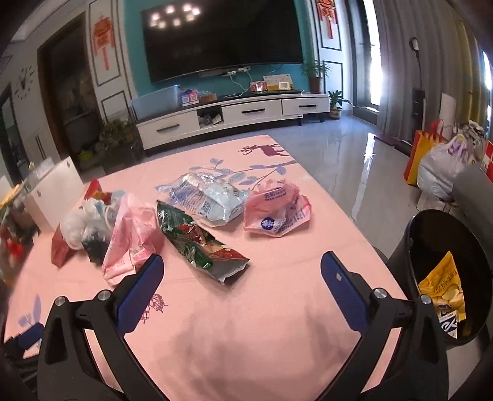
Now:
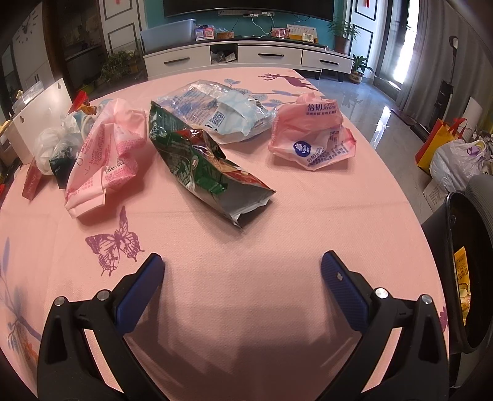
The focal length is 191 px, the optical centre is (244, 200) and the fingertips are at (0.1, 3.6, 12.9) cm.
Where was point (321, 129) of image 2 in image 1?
[278, 208]
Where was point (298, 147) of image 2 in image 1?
[264, 223]
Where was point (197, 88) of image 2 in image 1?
[188, 180]
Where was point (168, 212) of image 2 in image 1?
[180, 279]
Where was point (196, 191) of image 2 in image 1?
[196, 266]
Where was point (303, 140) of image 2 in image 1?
[268, 217]
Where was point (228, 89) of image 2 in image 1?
[212, 178]
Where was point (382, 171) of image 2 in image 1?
[341, 221]
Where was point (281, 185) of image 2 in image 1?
[255, 252]
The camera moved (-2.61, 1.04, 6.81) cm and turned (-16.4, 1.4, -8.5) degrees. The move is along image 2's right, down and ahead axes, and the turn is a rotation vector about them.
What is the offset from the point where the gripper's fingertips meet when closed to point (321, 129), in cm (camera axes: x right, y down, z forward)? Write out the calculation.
In image 1: (278, 208)
Lens distortion: too large to triangulate
Depth ≈ 13.6 cm
Right of the camera ≈ 6.2 cm
Down from the camera ≈ -5.7 cm
Offset = (right, down, depth) − fingertips = (6.2, -5.7, 13.6) − (0.1, 3.6, 12.9) = (6.1, -9.3, 0.7) cm
Between the fingers? no
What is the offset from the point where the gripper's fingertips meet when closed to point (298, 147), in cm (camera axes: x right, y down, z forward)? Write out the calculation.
In image 1: (264, 223)
Lens distortion: too large to triangulate
Depth ≈ 14.7 cm
Right of the camera ≈ 4.4 cm
Down from the camera ≈ -4.4 cm
Offset = (right, down, depth) − fingertips = (4.4, -4.4, 14.7) − (0.1, 3.6, 12.9) = (4.3, -8.0, 1.8) cm
Between the fingers? no
